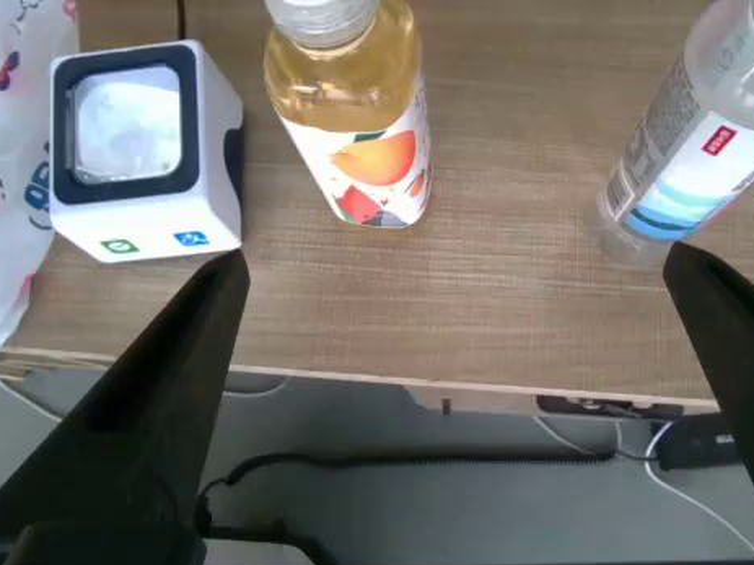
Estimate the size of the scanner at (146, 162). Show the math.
Real span ≈ 12.4 cm
Edge pixels: (146, 48), (146, 259)
Apparent span = 259 - 48 = 211 px
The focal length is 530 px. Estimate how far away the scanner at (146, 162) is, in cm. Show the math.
Distance = focal length × real span / apparent span = 530 × 12.4 / 211 = 31.1 cm
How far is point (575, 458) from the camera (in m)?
0.96
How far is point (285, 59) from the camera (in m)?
0.20
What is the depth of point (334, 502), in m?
0.96
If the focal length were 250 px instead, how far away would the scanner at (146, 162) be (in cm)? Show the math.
Distance = focal length × real span / apparent span = 250 × 12.4 / 211 = 14.7 cm
